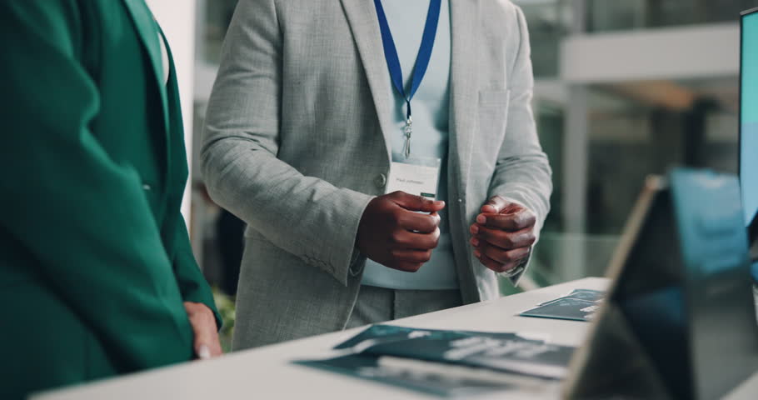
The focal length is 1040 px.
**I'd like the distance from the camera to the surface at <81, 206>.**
approximately 1.38 meters

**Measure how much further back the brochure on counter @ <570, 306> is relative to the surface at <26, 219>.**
approximately 0.38 meters

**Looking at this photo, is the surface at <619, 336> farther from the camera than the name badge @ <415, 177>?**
nope

